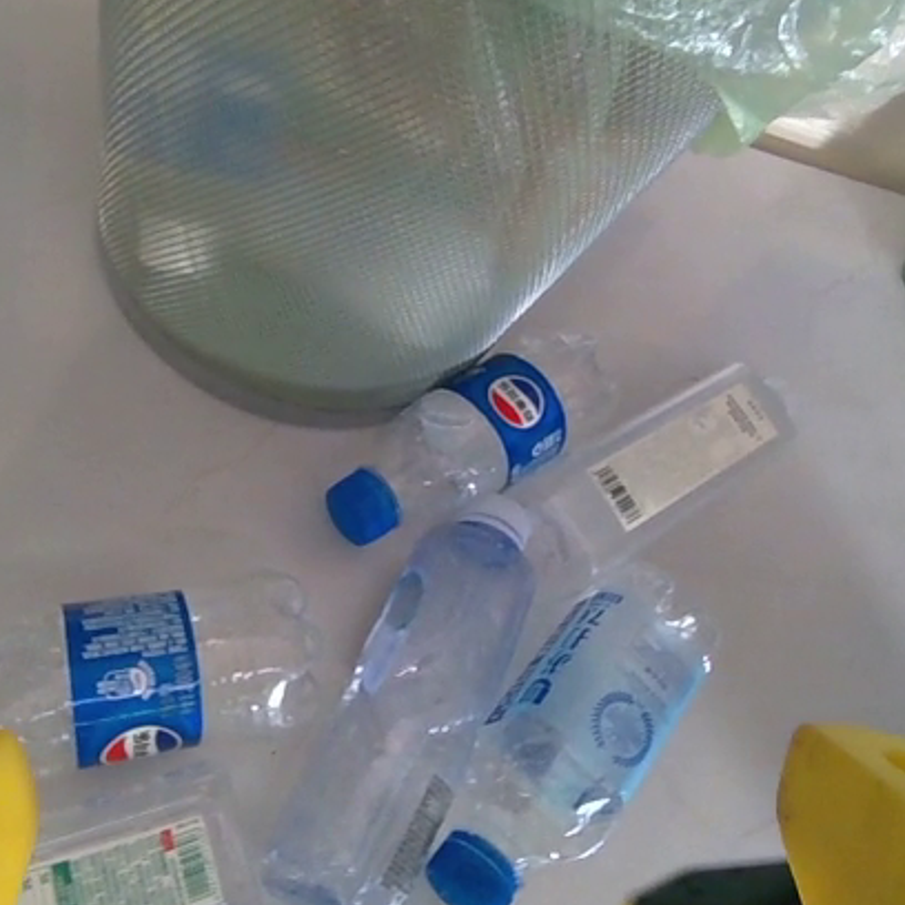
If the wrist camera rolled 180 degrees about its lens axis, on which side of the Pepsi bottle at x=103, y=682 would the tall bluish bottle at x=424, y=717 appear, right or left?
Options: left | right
left

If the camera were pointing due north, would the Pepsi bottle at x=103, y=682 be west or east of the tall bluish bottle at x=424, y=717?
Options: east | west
west

